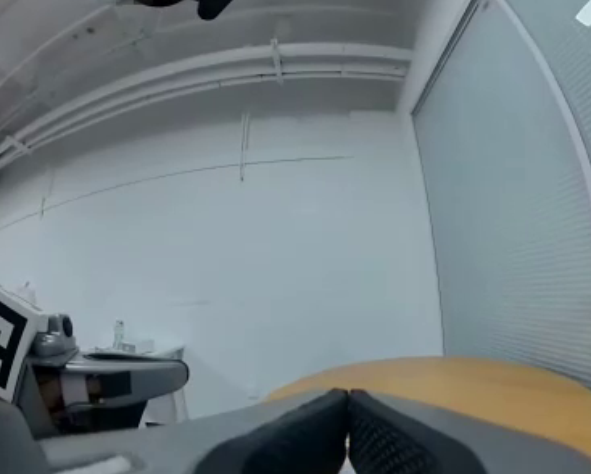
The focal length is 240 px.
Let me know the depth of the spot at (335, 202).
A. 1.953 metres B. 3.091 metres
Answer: A.
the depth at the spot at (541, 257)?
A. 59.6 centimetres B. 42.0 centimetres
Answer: A.
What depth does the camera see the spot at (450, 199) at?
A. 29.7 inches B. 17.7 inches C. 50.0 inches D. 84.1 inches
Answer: C.
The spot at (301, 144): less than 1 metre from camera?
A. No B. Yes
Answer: A.
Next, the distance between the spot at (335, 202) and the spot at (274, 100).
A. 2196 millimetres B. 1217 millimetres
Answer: B.
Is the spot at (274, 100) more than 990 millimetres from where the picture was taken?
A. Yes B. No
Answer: A.
